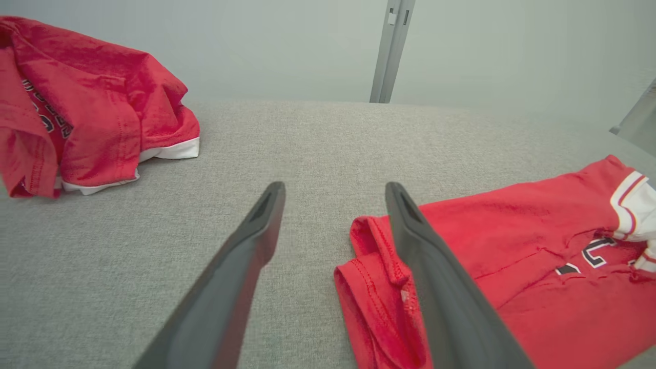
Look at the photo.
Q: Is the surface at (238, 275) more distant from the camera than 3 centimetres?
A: Yes.
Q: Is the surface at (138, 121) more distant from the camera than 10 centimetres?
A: Yes.
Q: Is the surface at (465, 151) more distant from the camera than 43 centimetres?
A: No.
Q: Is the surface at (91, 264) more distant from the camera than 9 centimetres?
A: Yes.
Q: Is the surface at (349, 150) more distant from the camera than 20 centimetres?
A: Yes.
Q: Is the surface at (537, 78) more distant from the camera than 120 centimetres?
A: No.
